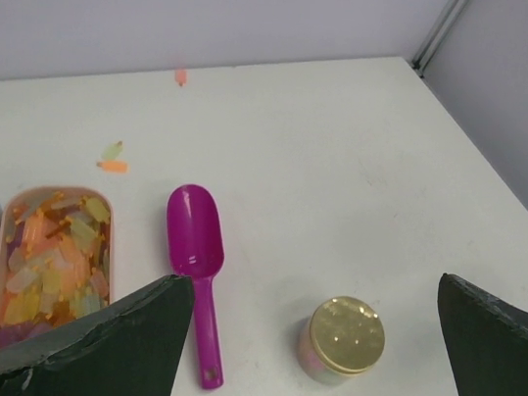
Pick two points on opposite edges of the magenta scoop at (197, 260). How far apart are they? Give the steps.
True span ~ 22.6 cm
Edge pixels: (187, 185), (214, 388)
Apparent span = sqrt((214 - 187)**2 + (388 - 185)**2) = 205 px
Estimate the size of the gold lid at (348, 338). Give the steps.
True span ~ 8.0 cm
Edge pixels: (333, 299), (362, 372)
Apparent span = sqrt((362 - 333)**2 + (372 - 299)**2) = 79 px
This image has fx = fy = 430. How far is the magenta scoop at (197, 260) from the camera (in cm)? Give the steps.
Distance = focal length * true span / apparent span = 430 * 22.6 / 205 = 47.4 cm
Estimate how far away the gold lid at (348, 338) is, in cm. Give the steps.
Distance = focal length * true span / apparent span = 430 * 8.0 / 79 = 43.5 cm
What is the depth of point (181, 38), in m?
0.64
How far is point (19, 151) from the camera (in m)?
0.51
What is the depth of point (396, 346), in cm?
53.2
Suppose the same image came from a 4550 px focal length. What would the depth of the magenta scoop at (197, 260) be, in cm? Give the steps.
Distance = focal length * true span / apparent span = 4550 * 22.6 / 205 = 501.6 cm
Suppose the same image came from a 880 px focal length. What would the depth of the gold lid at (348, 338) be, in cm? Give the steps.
Distance = focal length * true span / apparent span = 880 * 8.0 / 79 = 89.1 cm
